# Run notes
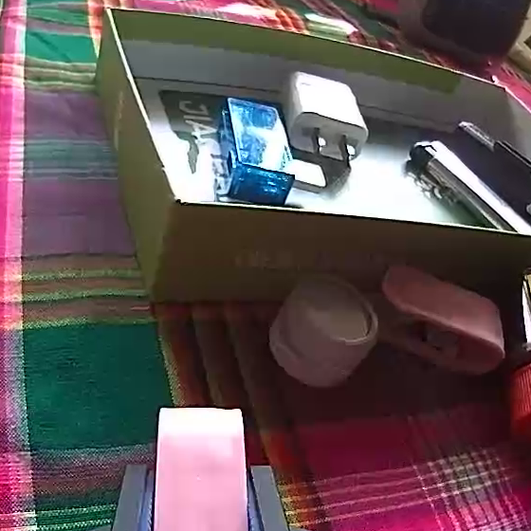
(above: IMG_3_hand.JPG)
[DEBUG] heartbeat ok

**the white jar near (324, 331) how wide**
2.7 cm

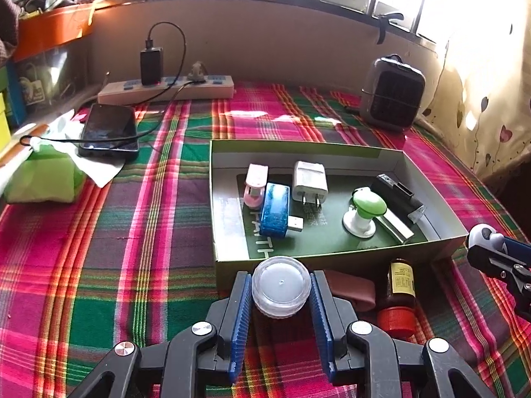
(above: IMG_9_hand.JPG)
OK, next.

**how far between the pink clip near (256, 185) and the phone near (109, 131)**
21.4 cm

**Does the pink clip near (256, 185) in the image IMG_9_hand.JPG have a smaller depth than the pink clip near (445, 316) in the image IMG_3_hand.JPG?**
no

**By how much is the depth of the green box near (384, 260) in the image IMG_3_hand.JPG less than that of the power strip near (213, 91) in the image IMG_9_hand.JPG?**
24.2 cm

